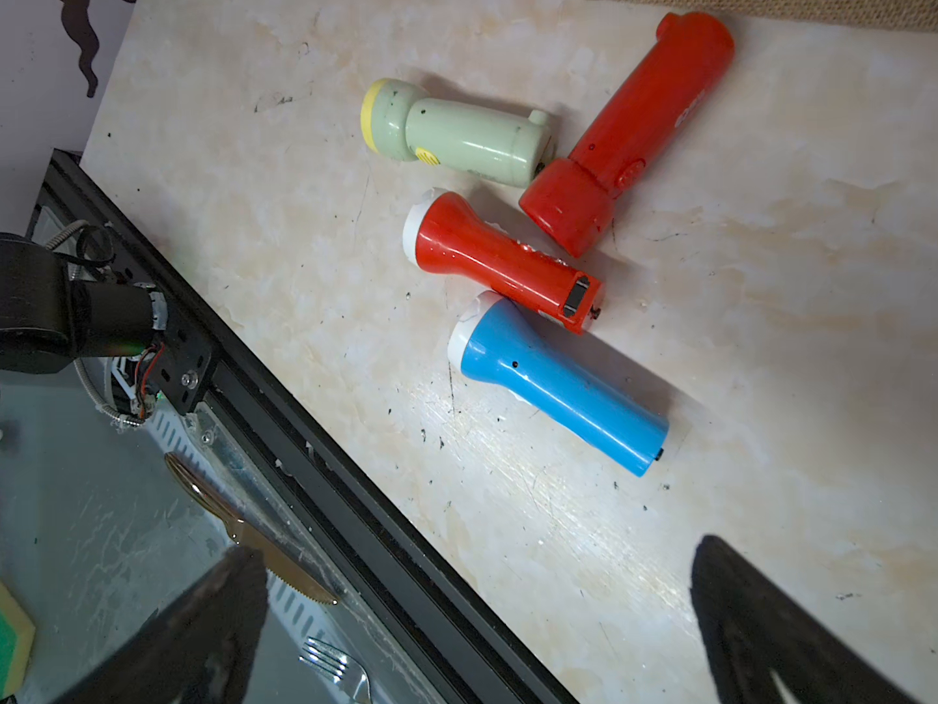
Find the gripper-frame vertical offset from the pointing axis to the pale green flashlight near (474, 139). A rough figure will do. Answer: up by 6 cm
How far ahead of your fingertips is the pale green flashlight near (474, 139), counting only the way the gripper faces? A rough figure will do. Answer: 21 cm
